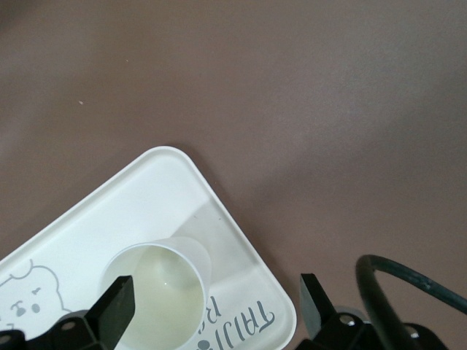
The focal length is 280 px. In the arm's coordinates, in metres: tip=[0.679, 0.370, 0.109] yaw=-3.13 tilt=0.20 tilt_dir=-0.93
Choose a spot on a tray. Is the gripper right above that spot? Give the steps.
Tray: pixel (147, 189)
Going straight down, the gripper lands at: (236, 243)
Offset right in the image ≈ -0.086 m
Offset up in the image ≈ 0.053 m
Image right, in the arm's axes = (cos(yaw), sin(yaw)) = (cos(-3.13), sin(-3.13)) = (-1.000, -0.012)
Image up, in the arm's axes = (-sin(yaw), cos(yaw)) = (0.012, -1.000)
Move = offset right × image right + offset up × image up = -0.086 × (-1.000, -0.012) + 0.053 × (0.012, -1.000) = (0.087, -0.052) m
New position = tip + move = (0.679, 0.370) + (0.087, -0.052) = (0.766, 0.318) m
Distance to move = √(0.087² + (-0.052)²) = 0.101 m
Lined up (within 0.02 m)? 0.101 ≥ 0.02, so no
